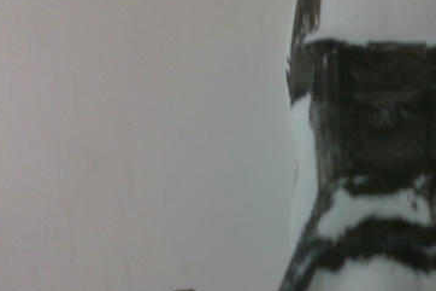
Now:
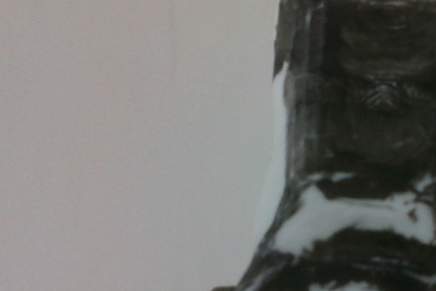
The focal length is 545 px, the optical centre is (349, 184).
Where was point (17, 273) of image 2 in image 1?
out of view
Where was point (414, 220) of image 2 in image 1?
moved
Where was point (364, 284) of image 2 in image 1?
moved
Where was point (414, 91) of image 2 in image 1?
moved
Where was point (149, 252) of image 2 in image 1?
out of view
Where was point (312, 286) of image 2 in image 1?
moved
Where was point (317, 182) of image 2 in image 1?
moved
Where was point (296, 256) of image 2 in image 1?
moved
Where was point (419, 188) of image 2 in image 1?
moved
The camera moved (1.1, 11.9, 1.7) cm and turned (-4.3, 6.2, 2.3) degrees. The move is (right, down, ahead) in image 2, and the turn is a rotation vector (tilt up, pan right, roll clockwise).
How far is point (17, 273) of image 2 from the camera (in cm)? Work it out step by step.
Same point in image 1: out of view, so can't triangulate
Depth ≈ 18.6 cm
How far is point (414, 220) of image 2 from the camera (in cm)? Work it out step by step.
Same point in image 1: it moved, so can't triangulate
Depth ≈ 9.1 cm
